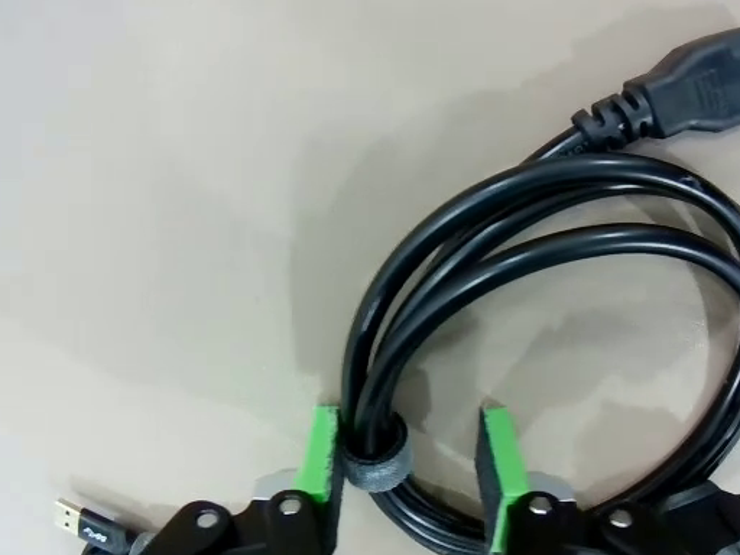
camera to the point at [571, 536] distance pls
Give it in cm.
About 9.0cm.

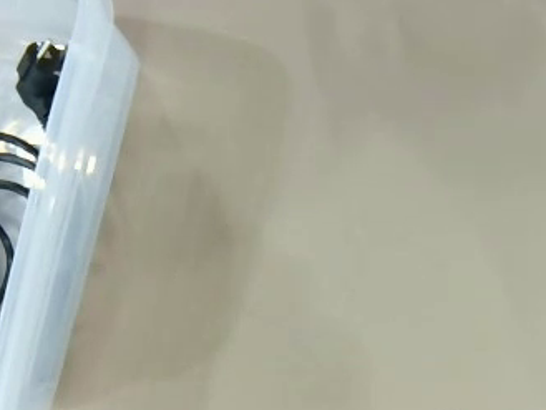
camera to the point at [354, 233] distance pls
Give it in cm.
About 38.4cm.

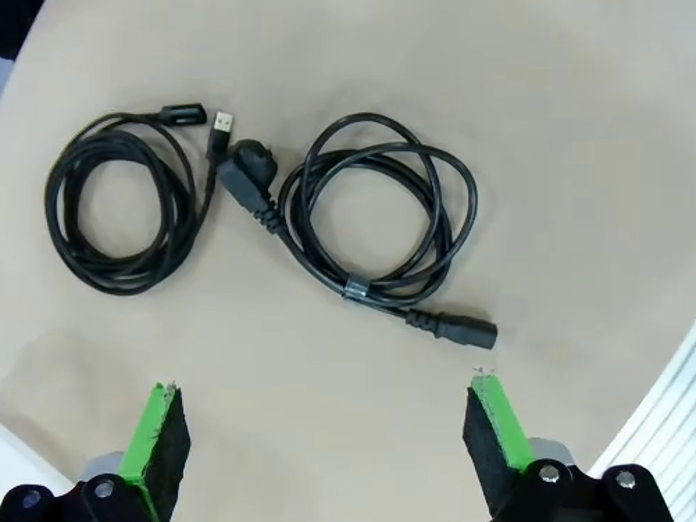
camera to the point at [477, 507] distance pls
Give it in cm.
About 38.2cm.

